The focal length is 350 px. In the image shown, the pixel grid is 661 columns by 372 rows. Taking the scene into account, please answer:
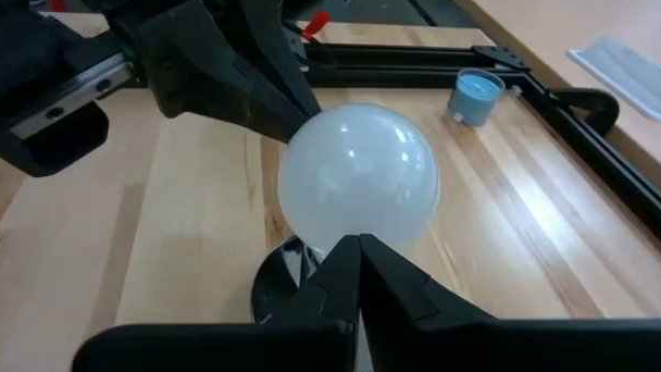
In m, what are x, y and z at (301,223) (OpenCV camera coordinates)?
(-0.011, 0.014, 0.133)

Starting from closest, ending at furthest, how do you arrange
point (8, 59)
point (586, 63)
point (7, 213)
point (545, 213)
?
point (8, 59) → point (7, 213) → point (545, 213) → point (586, 63)

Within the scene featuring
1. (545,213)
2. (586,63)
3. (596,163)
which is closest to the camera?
(545,213)

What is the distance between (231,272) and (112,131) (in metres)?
0.192

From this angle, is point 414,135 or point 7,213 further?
point 7,213

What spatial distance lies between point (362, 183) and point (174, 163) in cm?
23.2

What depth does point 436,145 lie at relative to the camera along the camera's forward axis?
359 millimetres

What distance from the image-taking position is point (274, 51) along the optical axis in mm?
149

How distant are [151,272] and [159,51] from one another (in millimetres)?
157

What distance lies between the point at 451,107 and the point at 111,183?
13.38 inches

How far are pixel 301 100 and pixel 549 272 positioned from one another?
236mm

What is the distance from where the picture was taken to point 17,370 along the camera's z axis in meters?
0.187

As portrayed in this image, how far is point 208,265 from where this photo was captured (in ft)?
0.791

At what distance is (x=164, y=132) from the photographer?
1.083 feet

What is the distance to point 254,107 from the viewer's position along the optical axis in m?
0.148

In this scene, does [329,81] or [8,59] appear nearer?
[8,59]

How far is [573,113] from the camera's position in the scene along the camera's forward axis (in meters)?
0.394

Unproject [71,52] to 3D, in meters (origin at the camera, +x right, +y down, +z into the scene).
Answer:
(-0.100, -0.051, 0.136)

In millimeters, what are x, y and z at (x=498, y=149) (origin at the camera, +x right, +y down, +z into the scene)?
(174, -38, 366)

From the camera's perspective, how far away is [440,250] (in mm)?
270

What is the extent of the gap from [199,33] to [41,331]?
19.5cm

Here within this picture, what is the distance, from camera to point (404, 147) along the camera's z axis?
13.0cm

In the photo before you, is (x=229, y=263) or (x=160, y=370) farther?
(x=229, y=263)
